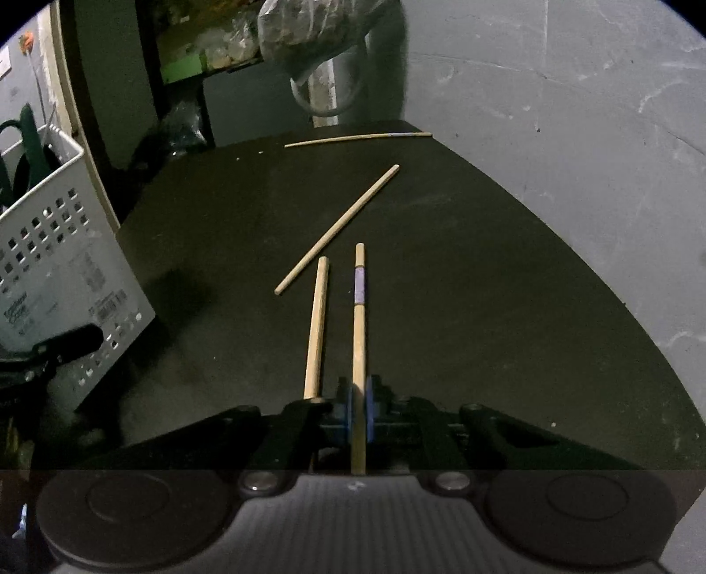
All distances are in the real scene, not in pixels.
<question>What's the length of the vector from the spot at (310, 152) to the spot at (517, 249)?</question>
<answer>13.8 inches</answer>
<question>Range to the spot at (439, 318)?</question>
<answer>8.5 inches</answer>
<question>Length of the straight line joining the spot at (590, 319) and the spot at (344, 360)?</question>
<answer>7.2 inches</answer>
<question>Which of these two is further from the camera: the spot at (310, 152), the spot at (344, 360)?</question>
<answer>the spot at (310, 152)</answer>
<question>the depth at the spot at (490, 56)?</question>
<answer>11.1 inches</answer>
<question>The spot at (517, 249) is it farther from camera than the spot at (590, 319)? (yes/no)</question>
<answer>yes</answer>
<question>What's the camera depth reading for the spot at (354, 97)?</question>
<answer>27.5 inches</answer>
